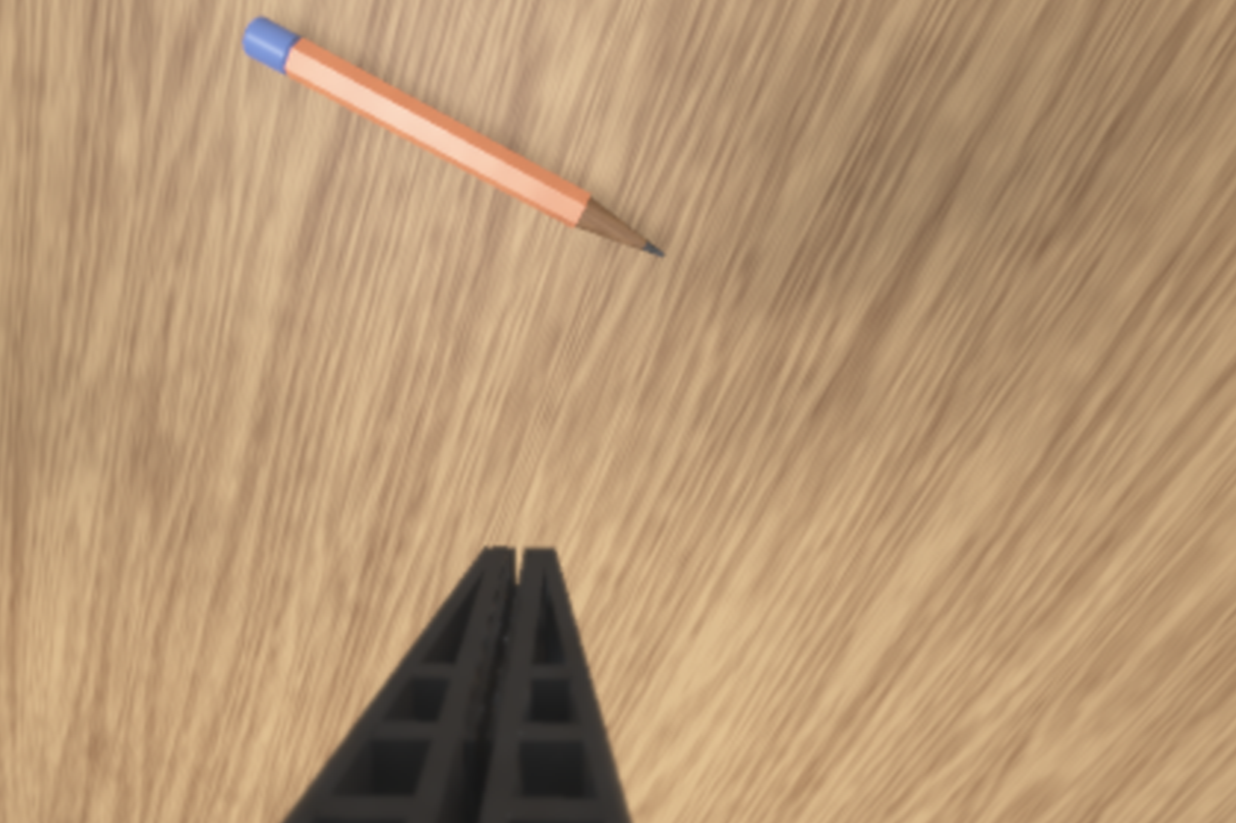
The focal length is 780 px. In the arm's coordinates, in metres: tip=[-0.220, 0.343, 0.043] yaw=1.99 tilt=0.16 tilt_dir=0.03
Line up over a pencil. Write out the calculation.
Pencil: pixel (435, 131)
Spot straight below the gripper: (584, 318)
Offset right in the picture ≈ -0.035 m
Offset up in the picture ≈ 0.051 m
Picture right, in the arm's axes = (cos(yaw), sin(yaw)) = (cos(1.99), sin(1.99)) = (-0.407, 0.913)
Picture up, in the arm's axes = (-sin(yaw), cos(yaw)) = (-0.913, -0.407)
Move = offset right · picture right + offset up · picture up = -0.035 · (-0.407, 0.913) + 0.051 · (-0.913, -0.407) = (-0.032, -0.053) m
New position = tip + move = (-0.220, 0.343) + (-0.032, -0.053) = (-0.252, 0.290) m
Length of the move = √((-0.032)² + (-0.053)²) = 0.062 m
Lined up before moving (within 0.02 m)? 0.062 ≥ 0.02, so no
